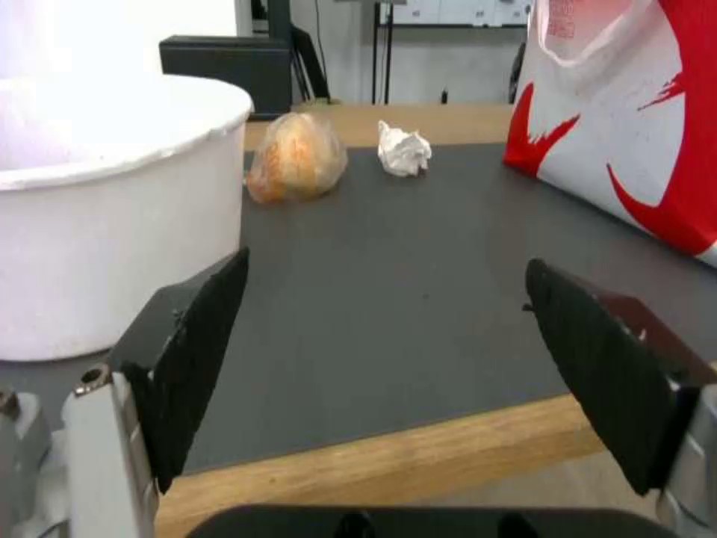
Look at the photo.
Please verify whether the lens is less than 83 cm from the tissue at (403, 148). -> Yes
